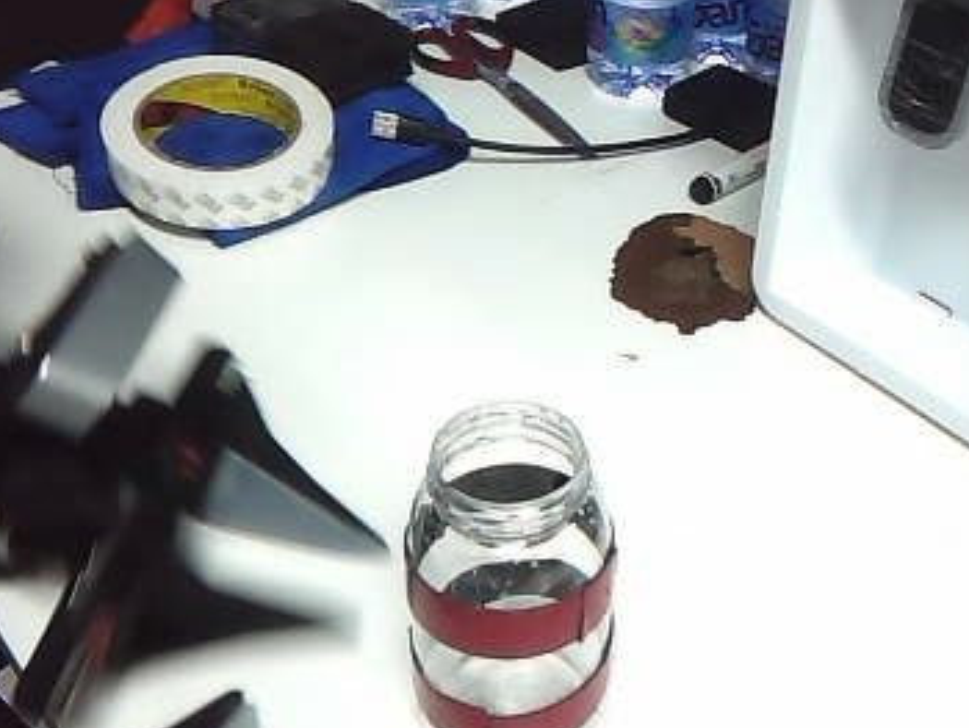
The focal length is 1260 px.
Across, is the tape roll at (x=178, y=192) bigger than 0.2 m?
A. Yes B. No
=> B
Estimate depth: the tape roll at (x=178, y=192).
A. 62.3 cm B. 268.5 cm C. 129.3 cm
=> A
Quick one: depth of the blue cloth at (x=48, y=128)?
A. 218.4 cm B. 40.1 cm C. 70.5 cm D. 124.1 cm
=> C
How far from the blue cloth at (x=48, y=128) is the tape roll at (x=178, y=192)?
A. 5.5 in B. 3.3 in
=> A
